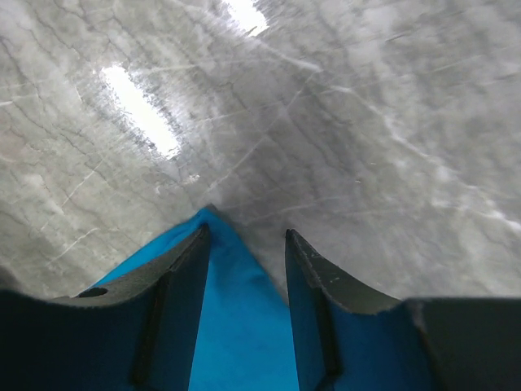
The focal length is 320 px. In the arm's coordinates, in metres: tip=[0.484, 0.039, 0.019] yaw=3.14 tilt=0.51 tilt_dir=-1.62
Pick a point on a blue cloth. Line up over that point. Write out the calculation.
Blue cloth: pixel (245, 338)
Spot straight below the gripper: (246, 230)
Offset right in the picture: about -0.002 m
Offset up in the picture: about -0.067 m
Picture right, in the arm's axes = (cos(yaw), sin(yaw)) = (cos(3.14), sin(3.14)) = (-1.000, 0.002)
Picture up, in the arm's axes = (-sin(yaw), cos(yaw)) = (-0.002, -1.000)
Move = offset right * picture right + offset up * picture up = -0.002 * (-1.000, 0.002) + (-0.067) * (-0.002, -1.000) = (0.002, 0.067) m
New position = tip + move = (0.484, 0.039) + (0.002, 0.067) = (0.486, 0.106) m
Length of the move = sqrt(0.002^2 + 0.067^2) = 0.067 m
Lined up before moving (within 0.02 m)? 0.067 >= 0.02, so no
